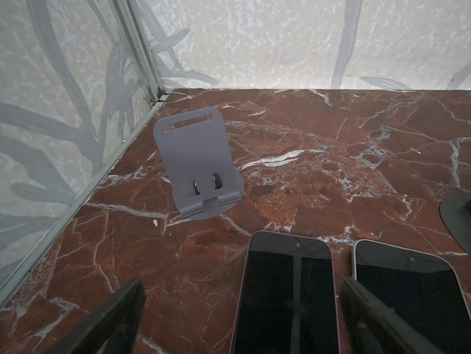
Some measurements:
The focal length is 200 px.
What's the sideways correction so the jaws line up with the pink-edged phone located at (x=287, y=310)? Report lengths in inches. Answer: Right by 1.4 inches
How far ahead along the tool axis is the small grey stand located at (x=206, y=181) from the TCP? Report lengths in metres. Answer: Approximately 0.103 metres
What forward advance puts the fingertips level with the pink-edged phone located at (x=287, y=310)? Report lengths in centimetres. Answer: Approximately 2.8 centimetres
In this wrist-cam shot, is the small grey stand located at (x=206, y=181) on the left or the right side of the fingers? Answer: Left
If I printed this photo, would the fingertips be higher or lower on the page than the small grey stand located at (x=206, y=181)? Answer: Lower
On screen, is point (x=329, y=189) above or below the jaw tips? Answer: Above
